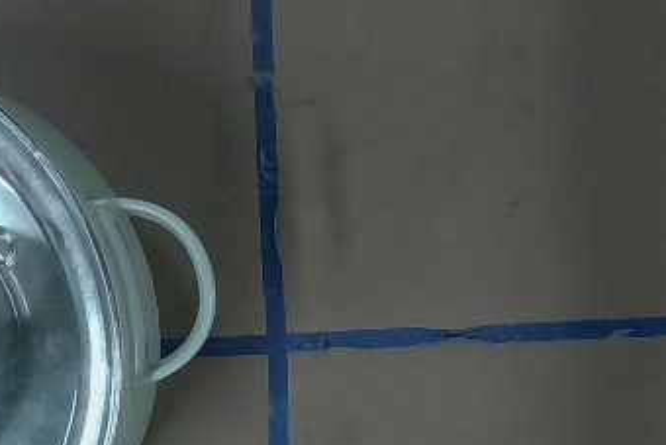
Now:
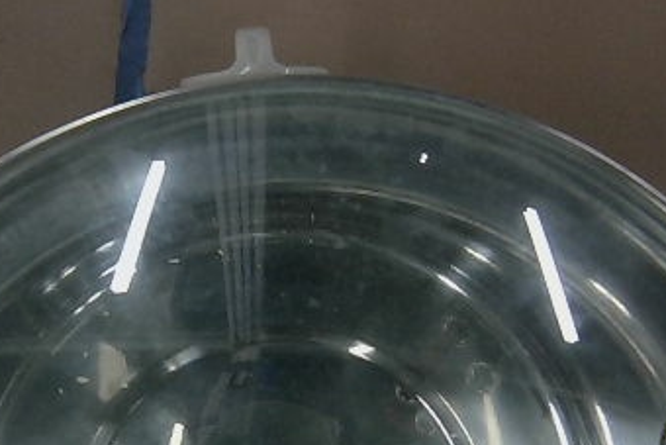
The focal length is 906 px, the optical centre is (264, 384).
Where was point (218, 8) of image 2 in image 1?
out of view
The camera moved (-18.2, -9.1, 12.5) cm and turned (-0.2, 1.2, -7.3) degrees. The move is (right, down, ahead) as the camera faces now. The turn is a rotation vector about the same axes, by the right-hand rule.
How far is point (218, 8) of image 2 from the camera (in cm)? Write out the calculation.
Match in image 1: out of view, so can't triangulate
Depth ≈ 30.8 cm
